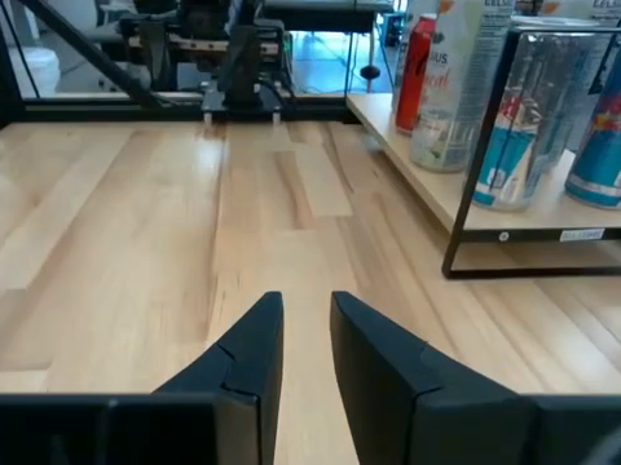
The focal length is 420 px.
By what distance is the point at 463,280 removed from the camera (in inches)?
13.73

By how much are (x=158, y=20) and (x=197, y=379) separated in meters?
0.486

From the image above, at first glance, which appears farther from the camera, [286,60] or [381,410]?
[286,60]

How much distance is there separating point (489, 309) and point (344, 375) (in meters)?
0.264

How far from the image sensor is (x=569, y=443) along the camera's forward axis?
1.48 inches

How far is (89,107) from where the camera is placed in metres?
0.635

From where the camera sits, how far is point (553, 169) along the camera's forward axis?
1.411 feet

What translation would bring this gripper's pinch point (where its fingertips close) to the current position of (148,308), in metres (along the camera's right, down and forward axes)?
(-0.117, 0.036, 0.182)

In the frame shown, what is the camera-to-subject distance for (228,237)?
14.93 inches

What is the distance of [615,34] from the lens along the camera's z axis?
28.1cm

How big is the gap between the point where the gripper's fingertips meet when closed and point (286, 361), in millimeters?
166

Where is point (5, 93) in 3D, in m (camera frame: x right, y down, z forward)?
(-0.461, -0.211, 0.587)

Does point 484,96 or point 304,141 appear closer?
point 484,96

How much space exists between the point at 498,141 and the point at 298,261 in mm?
177

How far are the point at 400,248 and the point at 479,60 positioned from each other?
0.170 meters

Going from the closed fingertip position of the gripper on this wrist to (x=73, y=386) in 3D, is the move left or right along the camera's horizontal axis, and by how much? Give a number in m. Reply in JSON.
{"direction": "left", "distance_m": 0.138}

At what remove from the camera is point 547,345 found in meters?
0.295

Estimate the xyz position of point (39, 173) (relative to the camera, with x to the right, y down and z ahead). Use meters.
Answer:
(-0.320, -0.070, 0.462)

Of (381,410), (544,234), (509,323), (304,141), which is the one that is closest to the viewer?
(381,410)

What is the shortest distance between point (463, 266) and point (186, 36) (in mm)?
381

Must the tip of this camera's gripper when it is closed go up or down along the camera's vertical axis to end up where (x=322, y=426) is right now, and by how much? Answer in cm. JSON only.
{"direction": "down", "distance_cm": 8.6}

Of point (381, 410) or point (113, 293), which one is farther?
point (113, 293)

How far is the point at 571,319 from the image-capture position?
1.043 ft

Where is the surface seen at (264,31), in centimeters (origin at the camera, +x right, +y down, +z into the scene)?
(-5.3, -22.6, 46.7)

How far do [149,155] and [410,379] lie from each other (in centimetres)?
52.9

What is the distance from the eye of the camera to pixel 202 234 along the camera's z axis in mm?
378

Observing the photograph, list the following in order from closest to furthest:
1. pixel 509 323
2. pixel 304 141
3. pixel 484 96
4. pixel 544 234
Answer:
pixel 509 323 → pixel 544 234 → pixel 484 96 → pixel 304 141
